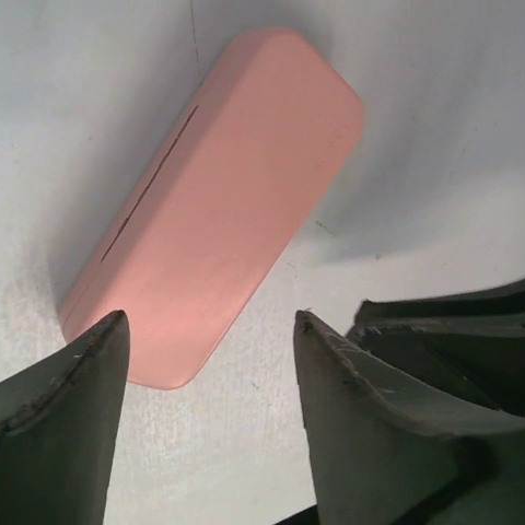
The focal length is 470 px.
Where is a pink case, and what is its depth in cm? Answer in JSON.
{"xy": [259, 142], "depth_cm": 19.2}
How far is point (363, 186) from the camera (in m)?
0.27
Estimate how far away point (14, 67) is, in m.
0.17
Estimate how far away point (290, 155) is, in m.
0.20
